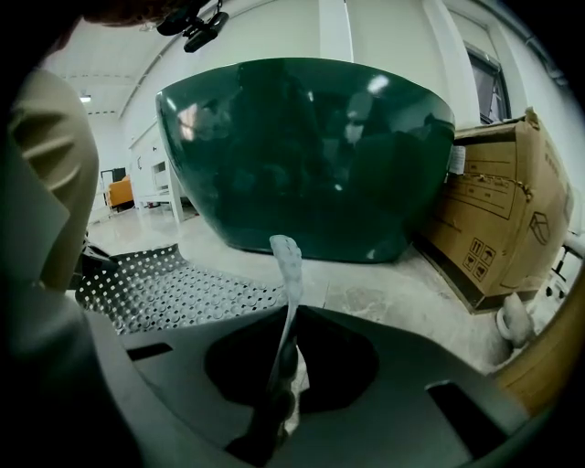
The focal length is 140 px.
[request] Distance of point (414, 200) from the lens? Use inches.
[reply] 11.1 in
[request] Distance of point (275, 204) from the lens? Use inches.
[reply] 13.7 in
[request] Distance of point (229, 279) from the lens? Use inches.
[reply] 13.2 in
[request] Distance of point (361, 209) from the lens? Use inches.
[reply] 12.4 in
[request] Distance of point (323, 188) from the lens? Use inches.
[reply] 11.8 in
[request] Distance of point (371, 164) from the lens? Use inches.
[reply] 9.8 in
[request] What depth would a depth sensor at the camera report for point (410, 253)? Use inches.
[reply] 18.8 in
